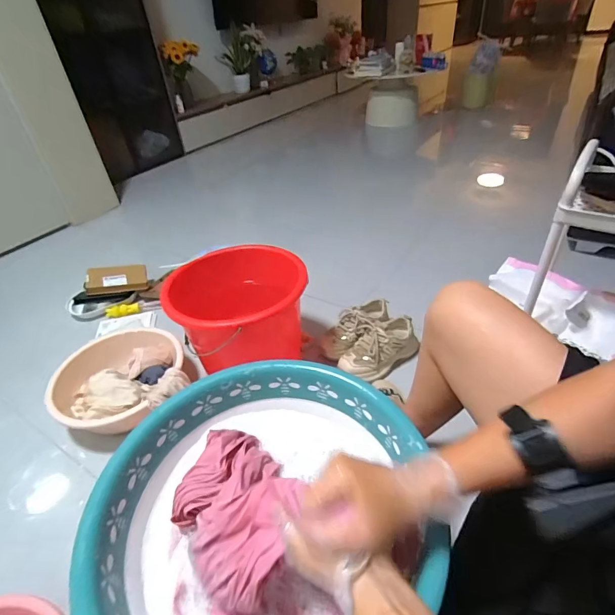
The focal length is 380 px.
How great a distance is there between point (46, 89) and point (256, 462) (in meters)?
1.94

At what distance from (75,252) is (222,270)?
1450 millimetres

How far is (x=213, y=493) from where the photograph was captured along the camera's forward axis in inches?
17.06

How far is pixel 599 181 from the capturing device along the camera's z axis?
0.56 meters

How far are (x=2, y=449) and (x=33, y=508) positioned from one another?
0.740 feet

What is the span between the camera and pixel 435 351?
0.52 m

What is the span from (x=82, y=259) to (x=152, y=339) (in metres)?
1.32

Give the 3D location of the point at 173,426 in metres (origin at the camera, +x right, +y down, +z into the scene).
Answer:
(-0.179, 0.159, 0.501)

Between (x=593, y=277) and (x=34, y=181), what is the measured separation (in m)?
2.37

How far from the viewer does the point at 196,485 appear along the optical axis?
44.1 cm

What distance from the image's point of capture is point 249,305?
105.7 cm

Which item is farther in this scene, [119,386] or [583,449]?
[119,386]

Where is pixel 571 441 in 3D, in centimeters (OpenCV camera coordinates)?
(21.5, 11.0, 30.7)

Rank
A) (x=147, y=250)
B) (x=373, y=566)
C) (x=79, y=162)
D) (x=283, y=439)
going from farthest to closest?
(x=147, y=250) → (x=79, y=162) → (x=283, y=439) → (x=373, y=566)

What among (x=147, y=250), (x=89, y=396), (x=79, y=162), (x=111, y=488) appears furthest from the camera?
(x=147, y=250)

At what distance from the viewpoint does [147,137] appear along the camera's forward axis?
2.54 meters

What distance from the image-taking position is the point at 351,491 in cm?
30.5

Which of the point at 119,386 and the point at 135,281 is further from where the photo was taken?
the point at 135,281

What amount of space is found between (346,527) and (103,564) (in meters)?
0.26

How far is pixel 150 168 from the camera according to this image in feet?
8.54

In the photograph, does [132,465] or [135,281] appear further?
[135,281]

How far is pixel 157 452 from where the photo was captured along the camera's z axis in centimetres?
48.7

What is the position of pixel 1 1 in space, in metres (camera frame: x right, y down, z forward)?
(-1.103, -1.105, 1.359)
